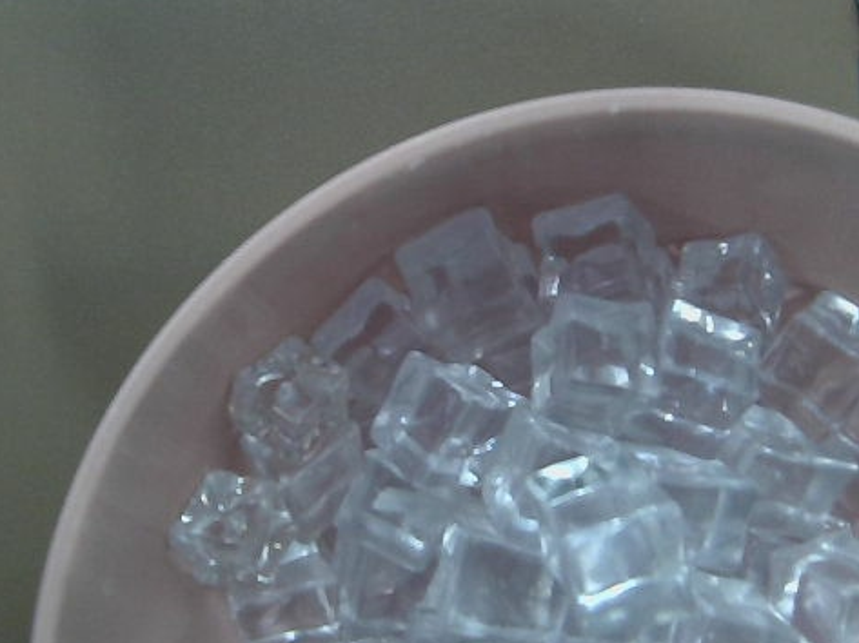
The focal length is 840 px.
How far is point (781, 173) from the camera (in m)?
0.152
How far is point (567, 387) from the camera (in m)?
0.175
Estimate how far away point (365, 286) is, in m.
0.187
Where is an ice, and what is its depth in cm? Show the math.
Pixel: (233, 531)
Edge pixels: (200, 582), (266, 482)
Size in pixels = sqrt((266 - 200)^2 + (582 - 482)^2) = 120 px
Actual size ≈ 2.5 cm
Depth = focal length * actual size / size in pixels = 840 * 2.5 / 120 = 17.5 cm
